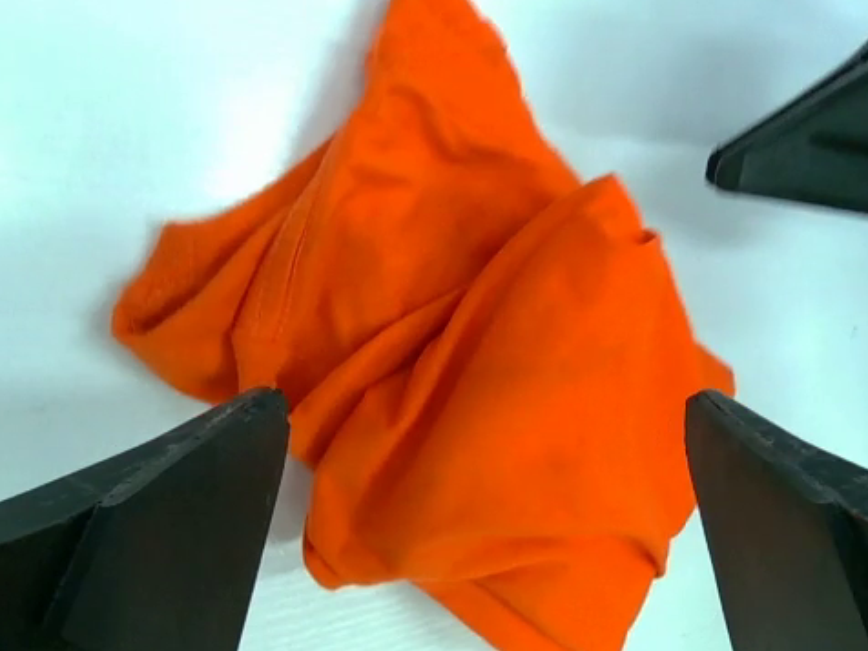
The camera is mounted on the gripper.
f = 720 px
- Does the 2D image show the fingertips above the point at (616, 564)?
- yes
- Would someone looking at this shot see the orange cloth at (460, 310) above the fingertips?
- yes
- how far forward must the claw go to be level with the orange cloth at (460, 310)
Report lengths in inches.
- 2.9 inches
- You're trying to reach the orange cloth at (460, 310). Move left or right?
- left
